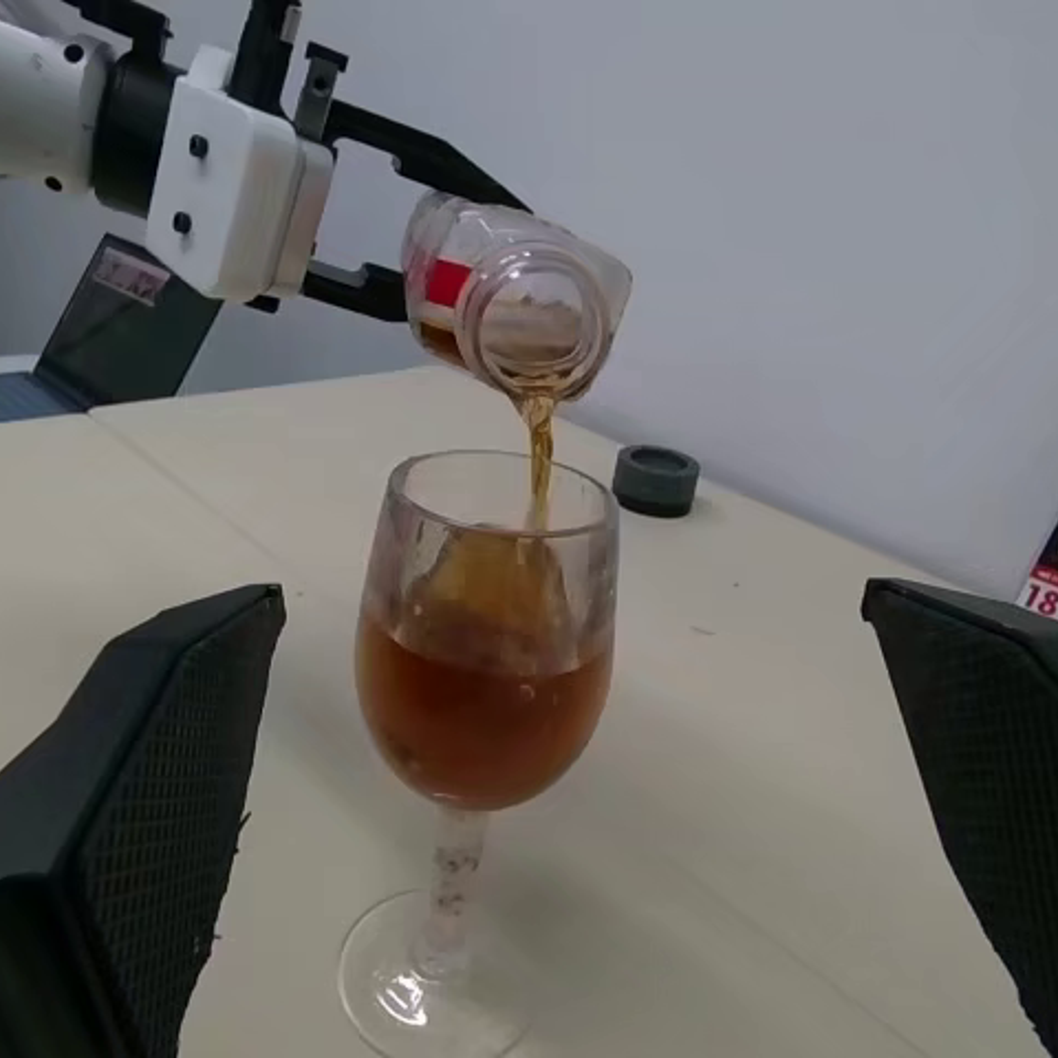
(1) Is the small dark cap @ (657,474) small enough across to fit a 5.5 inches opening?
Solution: Yes
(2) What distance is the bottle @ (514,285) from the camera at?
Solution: That's 8.3 inches.
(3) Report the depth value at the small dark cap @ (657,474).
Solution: The camera is 24.4 inches from the small dark cap @ (657,474).
